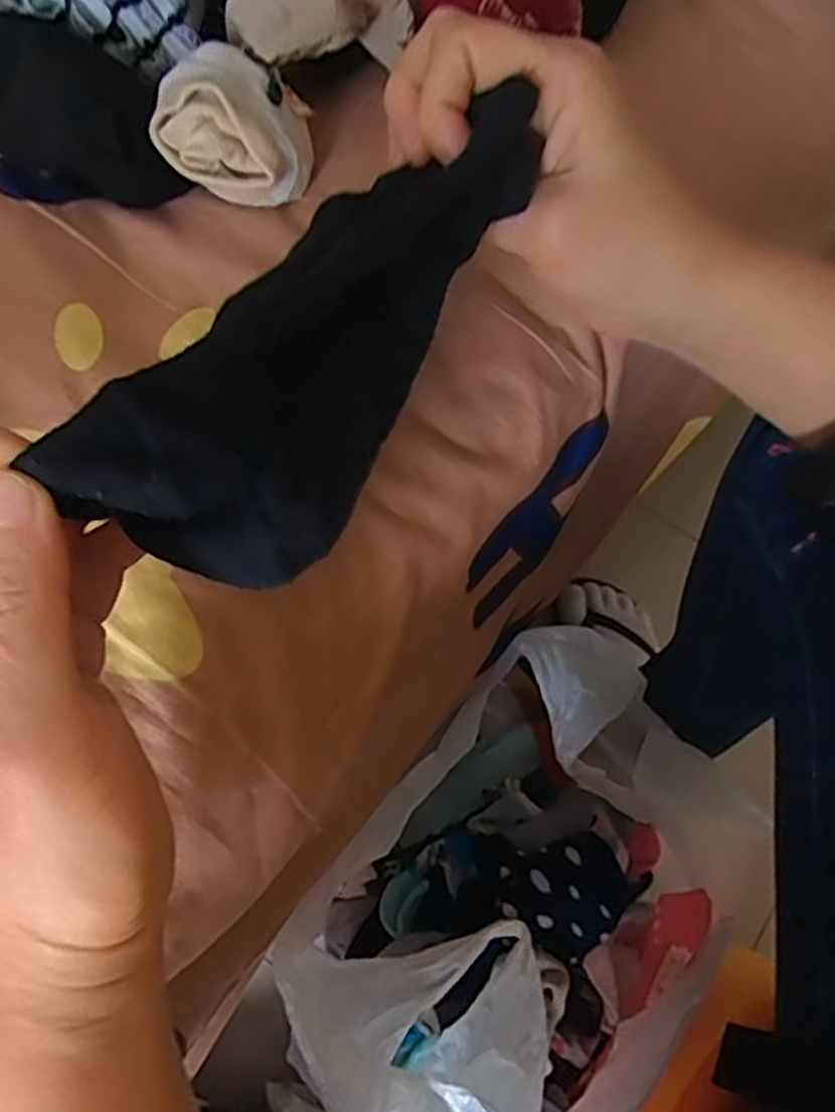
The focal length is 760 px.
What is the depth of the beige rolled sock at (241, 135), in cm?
33.8
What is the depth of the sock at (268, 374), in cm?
21.2
